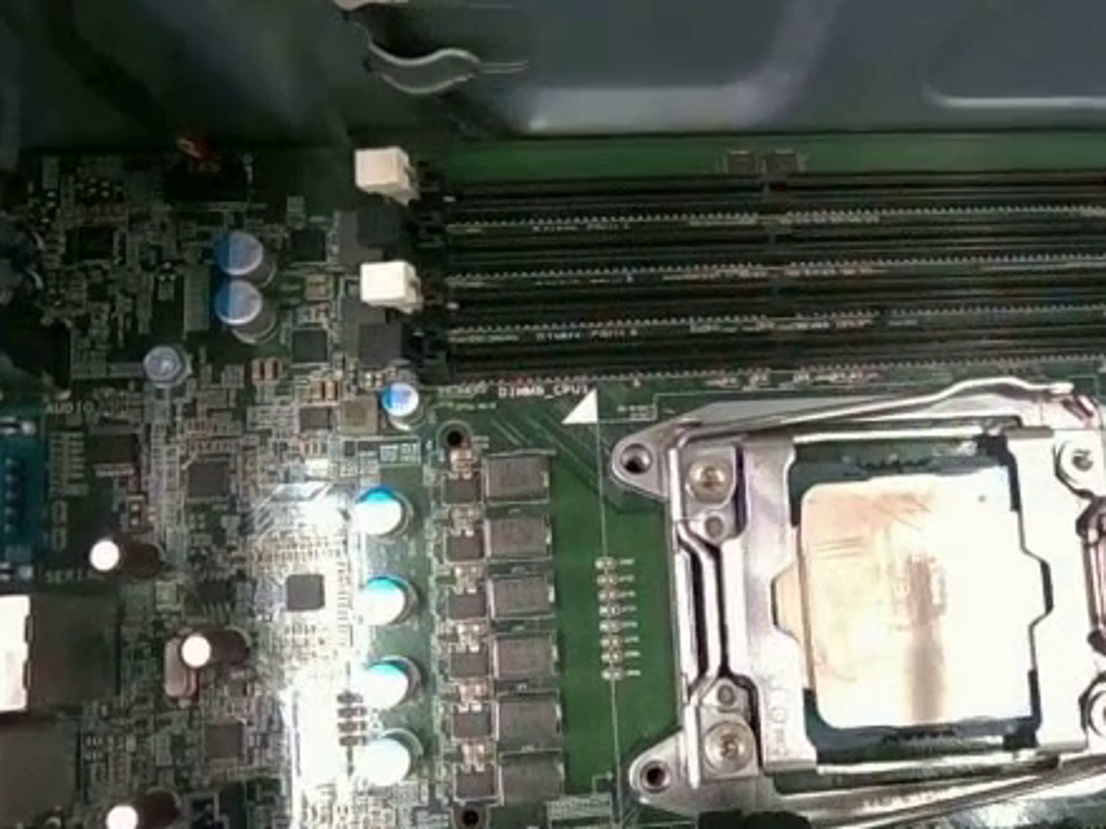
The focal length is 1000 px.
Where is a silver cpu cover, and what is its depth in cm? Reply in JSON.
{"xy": [900, 616], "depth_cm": 17.6}
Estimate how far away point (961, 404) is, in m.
0.188
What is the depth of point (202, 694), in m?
0.170
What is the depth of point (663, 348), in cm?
18.5
